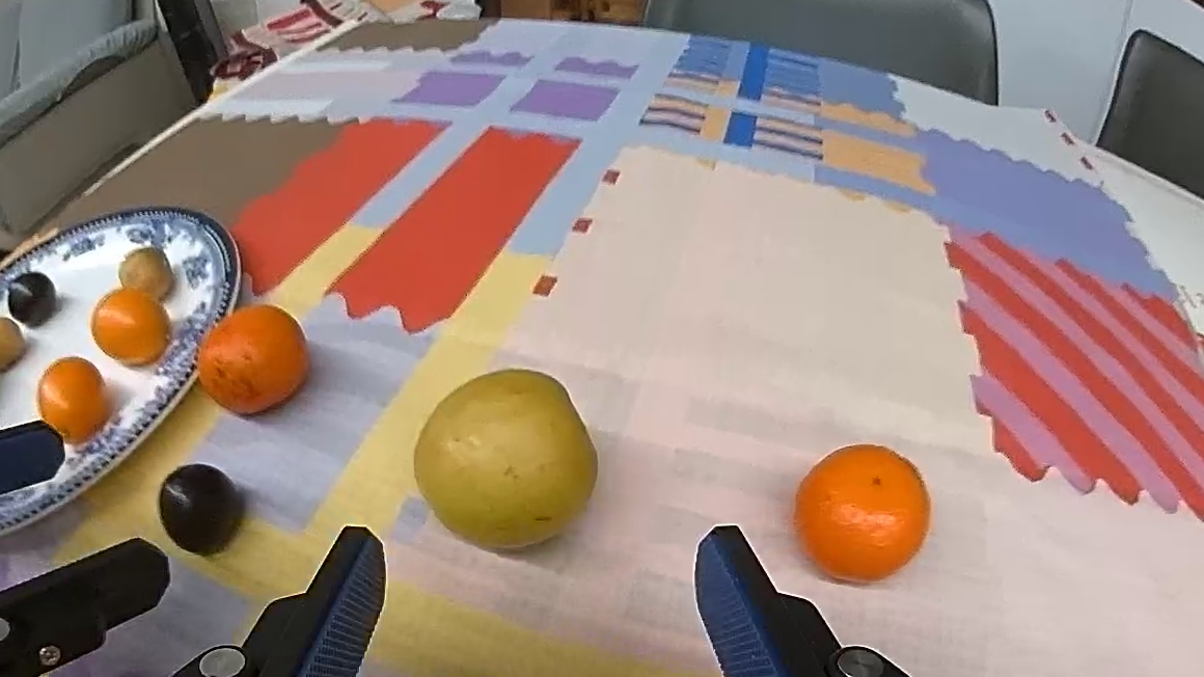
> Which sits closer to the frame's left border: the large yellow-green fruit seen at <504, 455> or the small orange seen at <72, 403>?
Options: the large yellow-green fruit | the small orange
the small orange
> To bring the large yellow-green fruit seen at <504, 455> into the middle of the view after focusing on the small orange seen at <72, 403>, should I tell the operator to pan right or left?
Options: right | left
right
